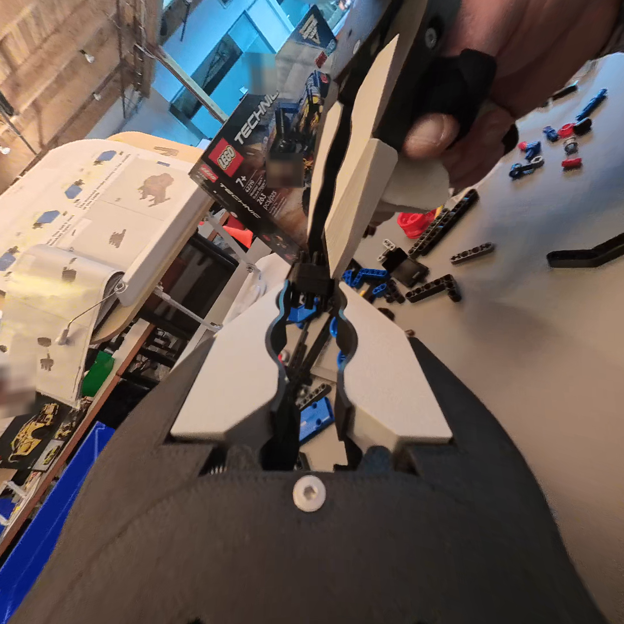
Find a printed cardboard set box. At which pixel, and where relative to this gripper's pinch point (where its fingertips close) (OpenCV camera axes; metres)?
(250, 175), offset (-0.074, -0.147, 0.160)

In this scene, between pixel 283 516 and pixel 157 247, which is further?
pixel 157 247

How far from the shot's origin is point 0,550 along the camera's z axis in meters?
1.26

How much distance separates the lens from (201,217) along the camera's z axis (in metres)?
0.38

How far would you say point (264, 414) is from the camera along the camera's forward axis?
6.8cm

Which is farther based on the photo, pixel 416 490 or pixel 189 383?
pixel 189 383

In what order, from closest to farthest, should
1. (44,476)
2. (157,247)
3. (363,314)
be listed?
(363,314) < (157,247) < (44,476)

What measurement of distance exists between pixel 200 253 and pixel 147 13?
20.133 feet

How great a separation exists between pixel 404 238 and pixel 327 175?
0.517 feet

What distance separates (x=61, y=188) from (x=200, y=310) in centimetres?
109.7

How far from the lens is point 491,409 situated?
0.15 m

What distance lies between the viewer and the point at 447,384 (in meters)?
0.08

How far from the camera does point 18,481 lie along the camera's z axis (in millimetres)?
1474

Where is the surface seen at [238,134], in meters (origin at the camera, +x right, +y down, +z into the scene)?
(-0.084, -0.203, 0.299)

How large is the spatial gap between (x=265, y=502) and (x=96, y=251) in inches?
16.40

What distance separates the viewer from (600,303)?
0.14 m

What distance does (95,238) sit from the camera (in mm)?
350

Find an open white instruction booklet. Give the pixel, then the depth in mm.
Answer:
[101, 209], 374 mm

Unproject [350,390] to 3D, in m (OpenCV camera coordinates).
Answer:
(0.011, 0.022, 0.074)
